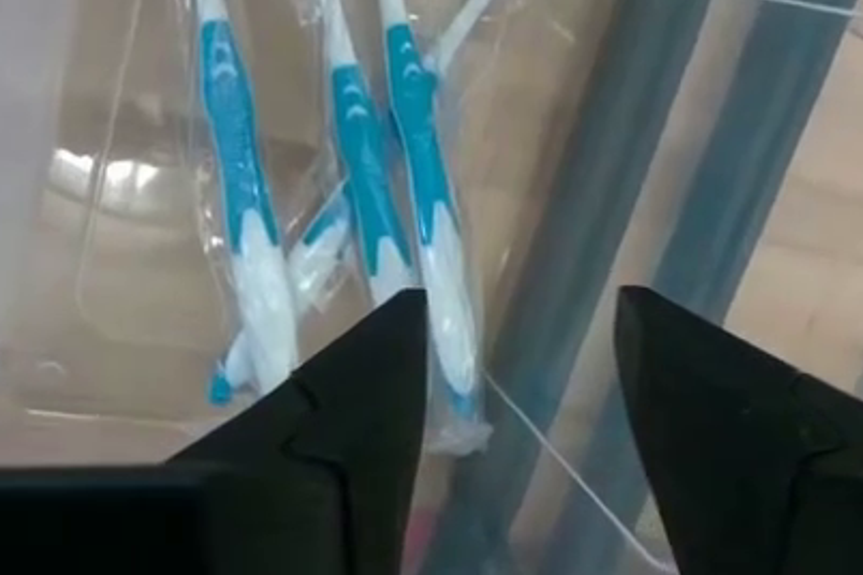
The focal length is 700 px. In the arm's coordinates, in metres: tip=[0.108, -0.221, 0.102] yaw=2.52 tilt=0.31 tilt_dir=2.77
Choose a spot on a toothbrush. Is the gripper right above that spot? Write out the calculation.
Toothbrush: pixel (256, 363)
Going straight down, the gripper lands at: (405, 176)
Error right in the picture ~ -0.045 m
Error up in the picture ~ -0.054 m
Picture right, in the arm's axes = (cos(yaw), sin(yaw)) = (cos(2.52), sin(2.52)) = (-0.813, 0.582)
Picture up, in the arm's axes = (-sin(yaw), cos(yaw)) = (-0.582, -0.813)
Move = error right * picture right + error up * picture up = -0.045 * (-0.813, 0.582) + (-0.054) * (-0.582, -0.813) = (0.068, 0.018) m
New position = tip + move = (0.108, -0.221) + (0.068, 0.018) = (0.176, -0.203) m
Length of the move = sqrt(0.068**2 + 0.018**2) = 0.070 m
Lined up (within 0.02 m)? 0.070 >= 0.02, so no
